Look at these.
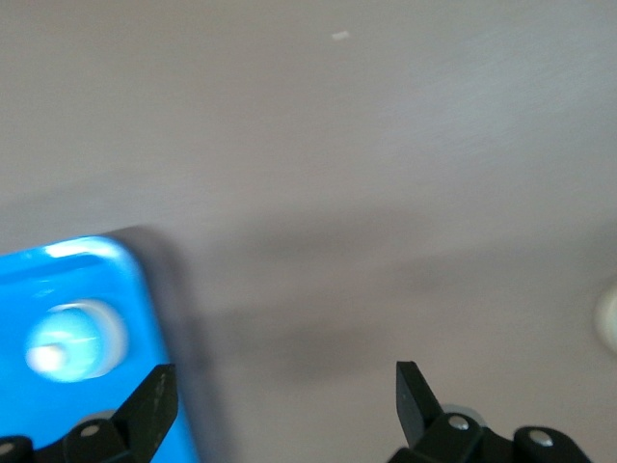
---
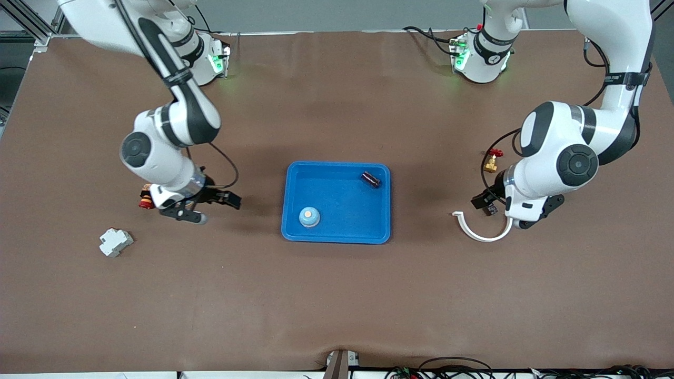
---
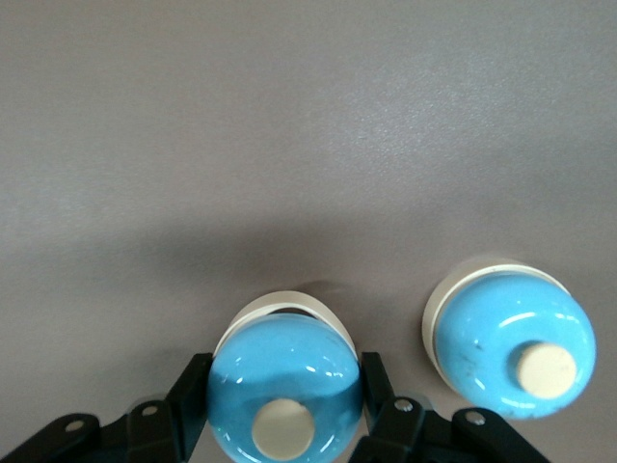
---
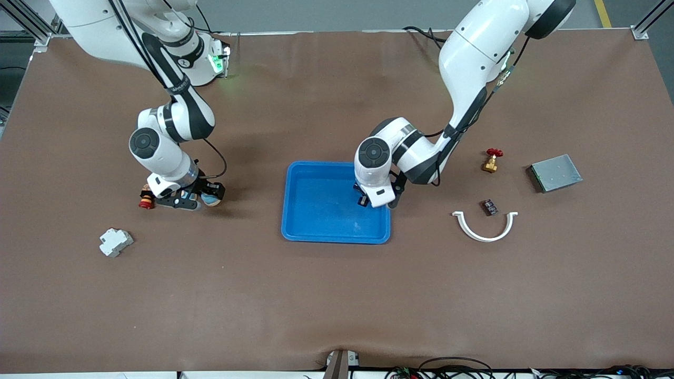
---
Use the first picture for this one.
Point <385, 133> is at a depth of 9.6 inches.
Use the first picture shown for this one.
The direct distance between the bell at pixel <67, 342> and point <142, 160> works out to 5.8 inches.
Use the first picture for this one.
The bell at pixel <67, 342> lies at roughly 10.8 inches from the camera.
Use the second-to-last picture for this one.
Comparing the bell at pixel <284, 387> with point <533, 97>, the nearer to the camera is the bell at pixel <284, 387>.
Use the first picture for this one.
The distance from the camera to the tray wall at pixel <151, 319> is 10.9 inches.
